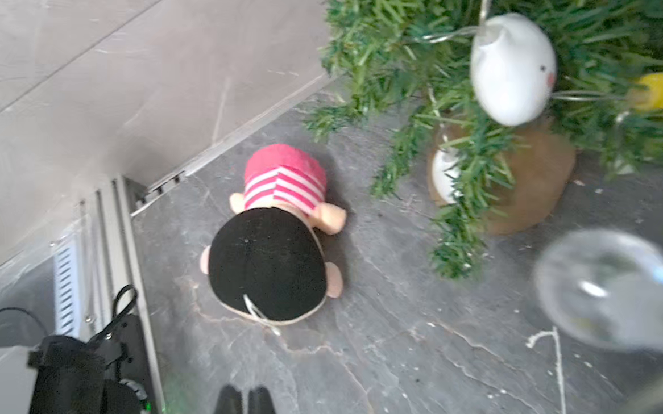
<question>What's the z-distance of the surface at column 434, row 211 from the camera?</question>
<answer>15.8 in</answer>
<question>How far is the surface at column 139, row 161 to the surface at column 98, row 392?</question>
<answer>13.0 in</answer>
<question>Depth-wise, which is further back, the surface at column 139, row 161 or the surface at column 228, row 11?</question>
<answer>the surface at column 139, row 161</answer>
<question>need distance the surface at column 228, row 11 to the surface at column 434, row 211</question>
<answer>12.7 in</answer>
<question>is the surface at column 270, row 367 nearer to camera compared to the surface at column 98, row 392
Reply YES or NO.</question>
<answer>NO</answer>
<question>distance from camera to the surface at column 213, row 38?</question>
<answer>18.1 in</answer>
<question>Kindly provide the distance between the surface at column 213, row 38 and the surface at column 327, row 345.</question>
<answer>14.3 in</answer>
